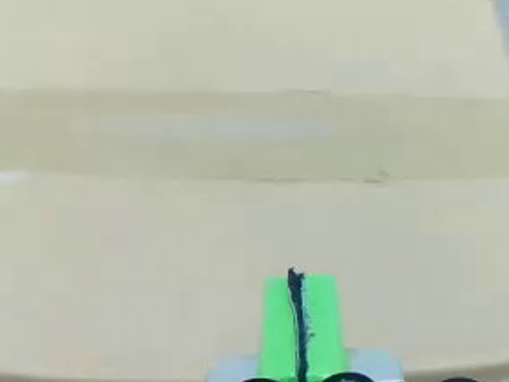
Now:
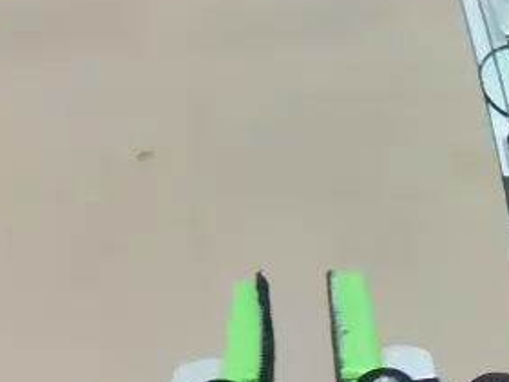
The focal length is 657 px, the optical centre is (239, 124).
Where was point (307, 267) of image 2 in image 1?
hidden
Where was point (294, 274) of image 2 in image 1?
hidden
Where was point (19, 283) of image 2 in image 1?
out of view
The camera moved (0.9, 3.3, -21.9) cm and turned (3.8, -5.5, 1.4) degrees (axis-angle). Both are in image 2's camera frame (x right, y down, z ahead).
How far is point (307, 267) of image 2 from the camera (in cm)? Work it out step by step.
Match in image 1: hidden, so can't triangulate
Depth by eye ≈ 57.8 cm
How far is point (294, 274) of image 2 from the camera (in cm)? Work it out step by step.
Match in image 1: hidden, so can't triangulate
Depth by eye ≈ 57.5 cm
